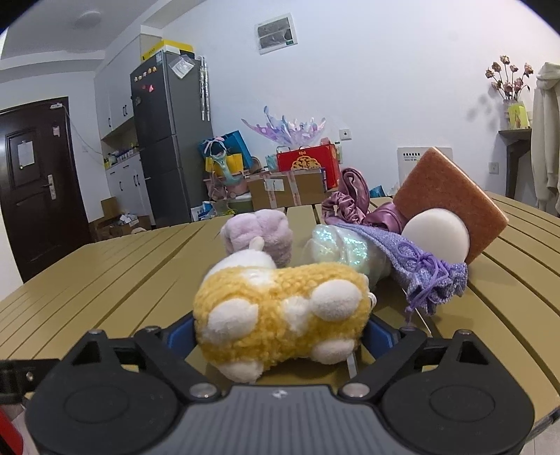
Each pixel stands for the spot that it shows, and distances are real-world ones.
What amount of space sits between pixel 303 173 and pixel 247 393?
148.6cm

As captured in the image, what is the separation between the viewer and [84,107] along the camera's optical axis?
7.461 ft

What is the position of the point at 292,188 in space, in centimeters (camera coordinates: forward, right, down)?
(151.3, 5.7, -38.4)

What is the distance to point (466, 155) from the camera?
1.452m

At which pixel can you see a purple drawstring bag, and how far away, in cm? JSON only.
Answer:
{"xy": [430, 280], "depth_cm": 12.8}

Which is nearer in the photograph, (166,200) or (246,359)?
(246,359)

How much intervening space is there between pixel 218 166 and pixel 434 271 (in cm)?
200.4

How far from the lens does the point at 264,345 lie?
108 millimetres

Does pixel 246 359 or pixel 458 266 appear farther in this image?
pixel 458 266

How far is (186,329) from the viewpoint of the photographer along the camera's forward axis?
109mm

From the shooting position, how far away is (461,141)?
1431 mm

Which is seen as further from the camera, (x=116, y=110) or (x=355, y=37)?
(x=116, y=110)

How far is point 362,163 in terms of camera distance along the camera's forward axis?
184.1 cm

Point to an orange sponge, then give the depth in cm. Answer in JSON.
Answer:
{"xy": [452, 193], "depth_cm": 18.3}

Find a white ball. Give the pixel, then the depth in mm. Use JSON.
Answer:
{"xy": [438, 238], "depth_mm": 173}

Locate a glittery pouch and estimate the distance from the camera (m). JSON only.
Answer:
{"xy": [335, 247], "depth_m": 0.184}

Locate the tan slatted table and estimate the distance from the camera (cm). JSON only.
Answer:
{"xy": [88, 280], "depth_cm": 34.0}

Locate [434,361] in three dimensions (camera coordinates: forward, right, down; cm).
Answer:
(8.1, 5.8, 4.1)

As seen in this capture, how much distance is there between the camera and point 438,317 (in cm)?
15.4

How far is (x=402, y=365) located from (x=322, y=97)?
2116 millimetres

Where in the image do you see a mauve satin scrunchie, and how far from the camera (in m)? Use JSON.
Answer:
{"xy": [350, 199], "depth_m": 0.277}

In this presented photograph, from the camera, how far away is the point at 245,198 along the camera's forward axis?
2.046 m

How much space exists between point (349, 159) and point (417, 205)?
1.831 m
